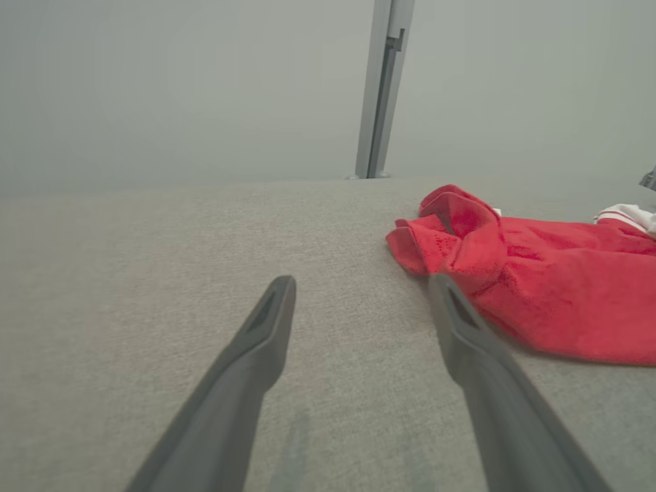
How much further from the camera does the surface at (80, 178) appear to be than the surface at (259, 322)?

48.0 centimeters

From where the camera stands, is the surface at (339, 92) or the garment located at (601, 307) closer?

the garment located at (601, 307)

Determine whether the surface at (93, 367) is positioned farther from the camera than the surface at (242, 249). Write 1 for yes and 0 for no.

0

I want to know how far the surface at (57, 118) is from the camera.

51.3 centimeters

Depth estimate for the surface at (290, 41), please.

52.6 centimeters

